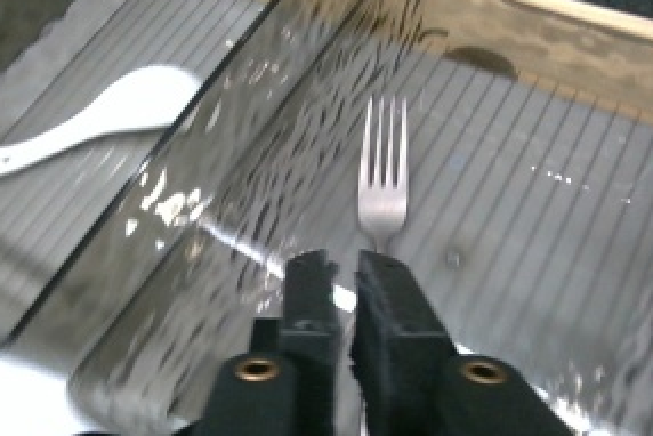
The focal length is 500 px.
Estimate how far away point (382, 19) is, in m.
0.277
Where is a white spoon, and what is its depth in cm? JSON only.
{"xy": [90, 119], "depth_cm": 27.0}
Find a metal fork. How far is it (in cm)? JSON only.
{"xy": [382, 160], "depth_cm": 24.7}
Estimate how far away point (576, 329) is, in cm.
20.6
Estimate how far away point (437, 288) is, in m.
0.220
